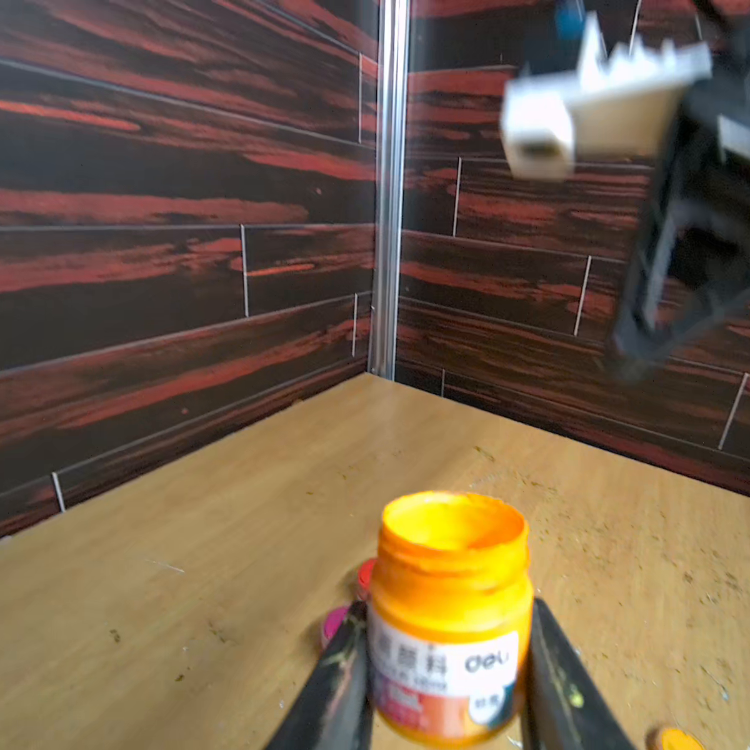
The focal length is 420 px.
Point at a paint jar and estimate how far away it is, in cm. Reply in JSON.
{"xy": [451, 587], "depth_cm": 6.9}
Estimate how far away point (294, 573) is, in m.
0.380
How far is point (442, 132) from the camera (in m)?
0.658
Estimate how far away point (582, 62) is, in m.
0.173
